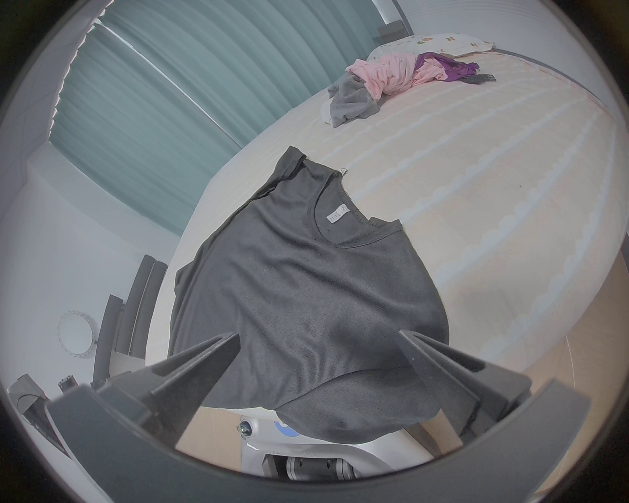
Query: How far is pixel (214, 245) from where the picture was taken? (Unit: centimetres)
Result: 42.0 centimetres
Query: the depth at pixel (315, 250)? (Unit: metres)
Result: 0.220 metres
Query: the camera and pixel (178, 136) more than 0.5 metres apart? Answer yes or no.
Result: yes
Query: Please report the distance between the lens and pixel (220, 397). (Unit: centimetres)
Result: 18.6 centimetres
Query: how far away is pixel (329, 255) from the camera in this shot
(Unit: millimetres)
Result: 204 millimetres
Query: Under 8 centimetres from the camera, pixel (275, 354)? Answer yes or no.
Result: no
